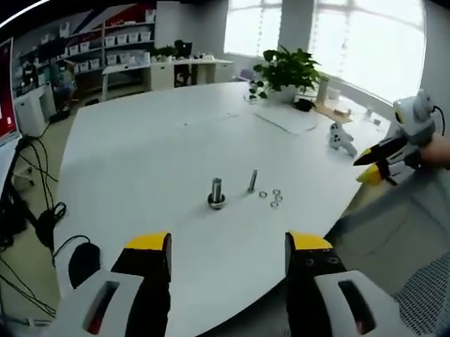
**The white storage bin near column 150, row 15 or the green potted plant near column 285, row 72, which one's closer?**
Of the green potted plant near column 285, row 72 and the white storage bin near column 150, row 15, the shallower in depth is the green potted plant.

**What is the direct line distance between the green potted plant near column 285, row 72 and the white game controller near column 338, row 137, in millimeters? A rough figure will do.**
Straight-line distance, the green potted plant near column 285, row 72 to the white game controller near column 338, row 137: 527 mm.

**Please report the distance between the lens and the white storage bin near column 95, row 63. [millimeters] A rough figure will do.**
The depth at the white storage bin near column 95, row 63 is 3718 mm.

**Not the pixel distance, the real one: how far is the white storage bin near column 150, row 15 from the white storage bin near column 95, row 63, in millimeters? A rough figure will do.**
The vector from the white storage bin near column 150, row 15 to the white storage bin near column 95, row 63 has a length of 2172 mm.

